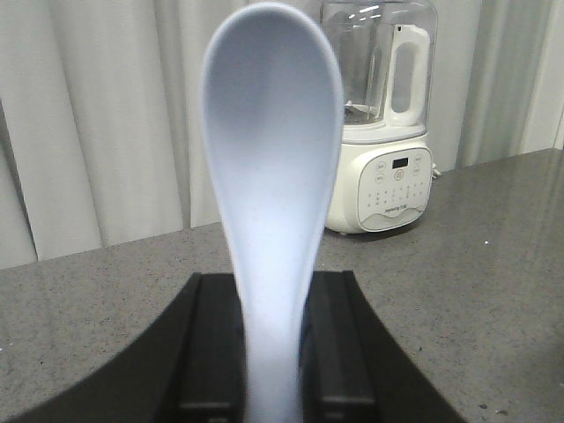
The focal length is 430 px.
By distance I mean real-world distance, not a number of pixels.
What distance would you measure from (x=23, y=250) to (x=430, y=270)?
0.600m

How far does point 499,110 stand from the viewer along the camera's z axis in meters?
1.064

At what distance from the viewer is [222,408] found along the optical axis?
0.072 meters

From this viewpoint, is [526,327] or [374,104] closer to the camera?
[526,327]

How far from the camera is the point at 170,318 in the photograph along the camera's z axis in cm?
9.1

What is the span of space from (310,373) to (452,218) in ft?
2.517

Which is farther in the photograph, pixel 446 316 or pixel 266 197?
pixel 446 316

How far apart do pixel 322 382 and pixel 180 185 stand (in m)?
0.684

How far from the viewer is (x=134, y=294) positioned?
1.940 feet

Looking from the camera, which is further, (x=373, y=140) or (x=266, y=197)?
(x=373, y=140)

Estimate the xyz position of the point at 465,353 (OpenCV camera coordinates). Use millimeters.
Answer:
(215, 179, 489)

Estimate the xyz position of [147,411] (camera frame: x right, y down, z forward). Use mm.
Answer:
(-18, 31, 63)

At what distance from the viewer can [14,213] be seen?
62.6 centimetres

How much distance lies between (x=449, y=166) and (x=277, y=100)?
0.981 m

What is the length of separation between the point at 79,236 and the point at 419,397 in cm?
69.5

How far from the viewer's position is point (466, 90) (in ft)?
3.084

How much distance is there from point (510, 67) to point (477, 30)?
19.3 cm

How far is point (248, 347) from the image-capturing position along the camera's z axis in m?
0.094

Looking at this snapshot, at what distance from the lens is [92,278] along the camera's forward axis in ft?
2.057

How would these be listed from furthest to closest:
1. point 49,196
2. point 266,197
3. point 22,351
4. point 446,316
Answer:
point 49,196
point 446,316
point 22,351
point 266,197

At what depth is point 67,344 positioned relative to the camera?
507mm

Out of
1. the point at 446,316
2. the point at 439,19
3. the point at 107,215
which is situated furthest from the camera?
the point at 439,19

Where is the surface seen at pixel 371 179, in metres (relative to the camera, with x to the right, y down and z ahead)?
(0.149, -0.021, 0.654)
